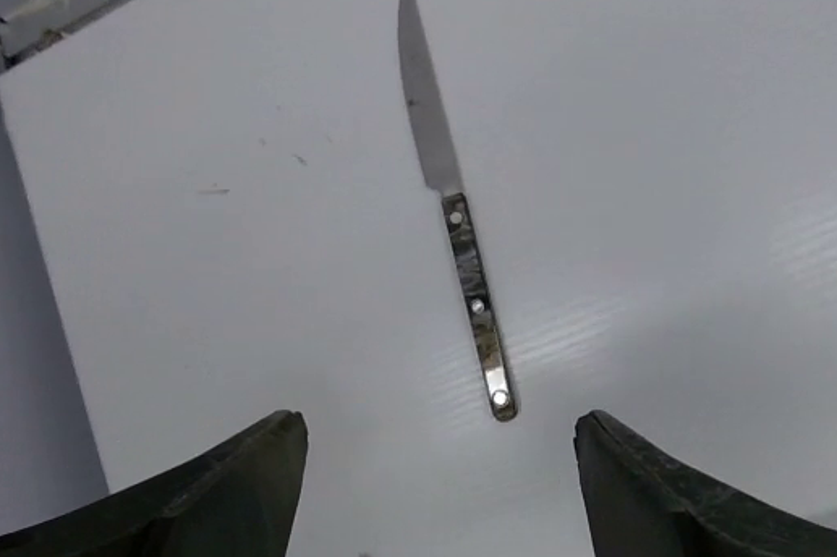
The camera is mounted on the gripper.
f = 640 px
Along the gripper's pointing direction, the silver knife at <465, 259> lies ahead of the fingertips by 15.3 centimetres.
